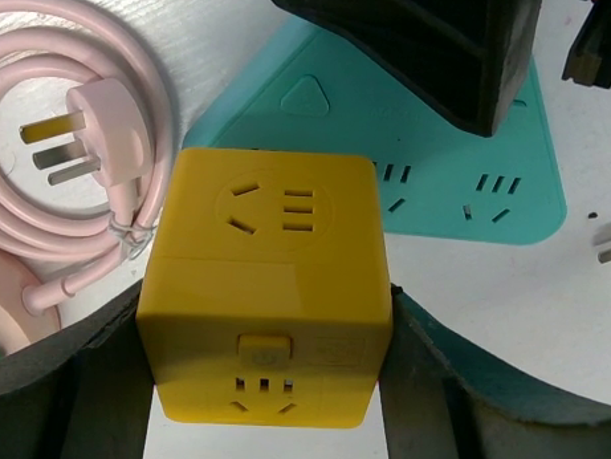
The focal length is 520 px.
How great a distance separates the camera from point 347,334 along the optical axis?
119 mm

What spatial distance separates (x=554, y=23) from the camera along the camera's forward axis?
0.650 ft

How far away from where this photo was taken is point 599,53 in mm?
104

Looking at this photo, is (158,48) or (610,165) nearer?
(158,48)

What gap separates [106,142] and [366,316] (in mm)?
107

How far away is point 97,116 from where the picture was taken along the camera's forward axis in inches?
6.59

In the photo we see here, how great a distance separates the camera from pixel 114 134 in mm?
170

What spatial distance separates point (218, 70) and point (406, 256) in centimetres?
11.9

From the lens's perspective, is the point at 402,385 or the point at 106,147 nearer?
the point at 402,385

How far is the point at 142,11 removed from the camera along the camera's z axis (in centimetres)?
18.6

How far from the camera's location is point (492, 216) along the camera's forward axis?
20.2 centimetres

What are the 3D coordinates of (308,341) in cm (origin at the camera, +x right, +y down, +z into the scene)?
(0.1, 2.6, 12.1)

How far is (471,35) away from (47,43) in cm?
14.8

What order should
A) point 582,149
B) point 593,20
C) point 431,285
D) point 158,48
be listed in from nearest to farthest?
point 593,20
point 158,48
point 582,149
point 431,285

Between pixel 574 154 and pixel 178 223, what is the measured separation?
0.585ft

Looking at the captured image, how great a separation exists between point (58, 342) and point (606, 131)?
22.4 cm

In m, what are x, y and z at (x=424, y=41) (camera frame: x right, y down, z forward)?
(0.028, -0.045, 0.124)

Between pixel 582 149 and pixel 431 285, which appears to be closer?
pixel 582 149

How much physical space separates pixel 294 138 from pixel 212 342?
7.8cm

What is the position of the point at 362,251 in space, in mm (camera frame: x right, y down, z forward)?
(14, 5, 130)

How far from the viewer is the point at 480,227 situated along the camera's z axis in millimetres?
205

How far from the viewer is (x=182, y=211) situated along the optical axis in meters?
0.136

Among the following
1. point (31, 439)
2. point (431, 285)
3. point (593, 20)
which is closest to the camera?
point (31, 439)
